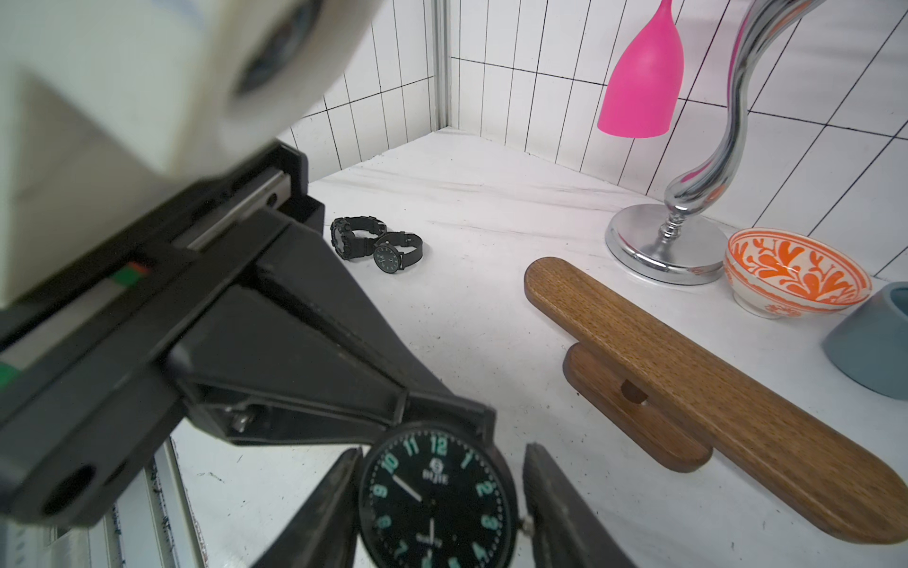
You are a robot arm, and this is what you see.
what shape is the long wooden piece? It's a long, straight bar with rounded ends.
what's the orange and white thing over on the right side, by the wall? a patterned bowl
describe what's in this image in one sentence A gripper is at a black-dialled watch above a white marbled surface, with two more dark watches, a wooden object, a patterned bowl, a blue-grey cup and a chrome stand with something pink beside it, against white tiled walls.
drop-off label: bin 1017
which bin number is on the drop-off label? bin 1017
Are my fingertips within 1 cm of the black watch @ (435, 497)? no
